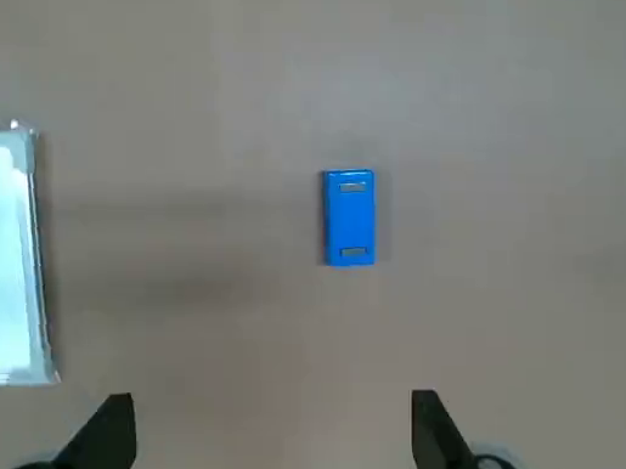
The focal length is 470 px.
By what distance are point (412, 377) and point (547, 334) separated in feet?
0.586

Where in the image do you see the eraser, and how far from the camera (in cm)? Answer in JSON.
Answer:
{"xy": [349, 219], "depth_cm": 52.3}

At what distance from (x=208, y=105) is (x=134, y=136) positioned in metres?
0.090

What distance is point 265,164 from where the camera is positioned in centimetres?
53.5

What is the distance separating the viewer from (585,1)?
20.73 inches

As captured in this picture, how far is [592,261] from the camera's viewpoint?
584mm

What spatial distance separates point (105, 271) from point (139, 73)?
0.751 ft

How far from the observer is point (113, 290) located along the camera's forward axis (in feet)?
1.801

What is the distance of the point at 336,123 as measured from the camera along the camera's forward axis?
0.532 m

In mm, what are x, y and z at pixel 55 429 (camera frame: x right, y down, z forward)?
(-319, 242, 574)

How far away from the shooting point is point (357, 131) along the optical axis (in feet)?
1.756

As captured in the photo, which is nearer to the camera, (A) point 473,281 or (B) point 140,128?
(B) point 140,128

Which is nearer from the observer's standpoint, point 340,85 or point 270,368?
point 340,85

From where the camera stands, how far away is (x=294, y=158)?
536 mm

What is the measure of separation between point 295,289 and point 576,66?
41.4 cm

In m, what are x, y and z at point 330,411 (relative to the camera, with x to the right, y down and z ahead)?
(0.021, 0.224, 0.596)

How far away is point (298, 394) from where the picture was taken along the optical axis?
0.589 metres
